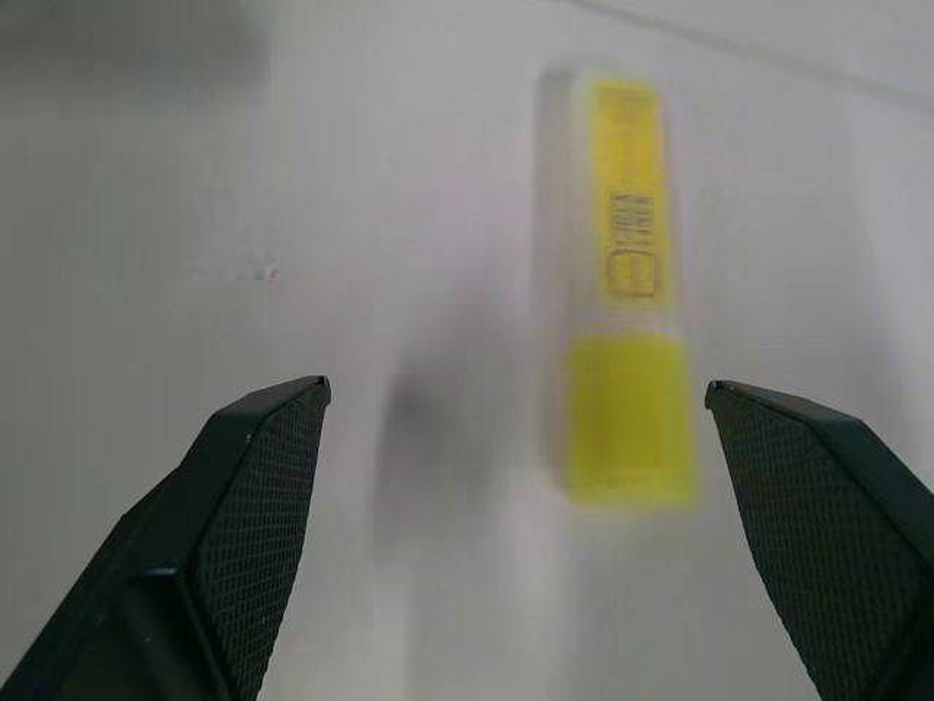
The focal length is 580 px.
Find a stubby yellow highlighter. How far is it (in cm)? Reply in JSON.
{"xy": [631, 451], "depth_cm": 13.3}
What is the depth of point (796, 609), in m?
0.074
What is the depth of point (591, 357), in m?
0.140
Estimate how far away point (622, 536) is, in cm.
12.7
